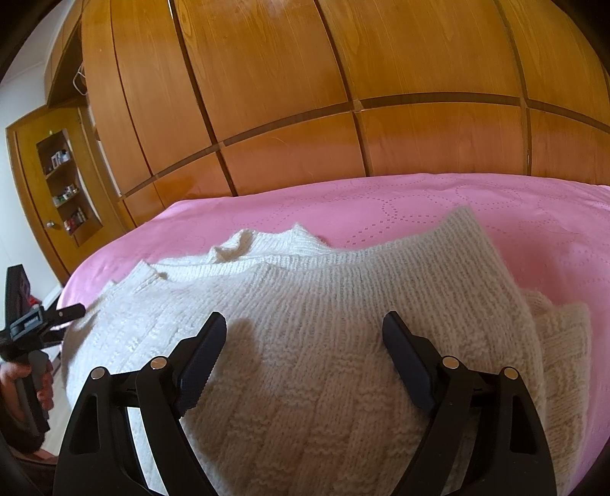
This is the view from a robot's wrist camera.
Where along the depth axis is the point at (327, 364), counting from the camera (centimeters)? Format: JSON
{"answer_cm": 9.8}
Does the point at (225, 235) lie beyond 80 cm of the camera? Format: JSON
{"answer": false}
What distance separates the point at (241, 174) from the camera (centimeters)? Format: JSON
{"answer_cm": 59.0}
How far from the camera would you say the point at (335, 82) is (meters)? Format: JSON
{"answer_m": 0.380}
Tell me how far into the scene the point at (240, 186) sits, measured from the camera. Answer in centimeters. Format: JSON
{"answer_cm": 61.5}
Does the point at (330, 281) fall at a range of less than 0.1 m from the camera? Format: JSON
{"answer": false}
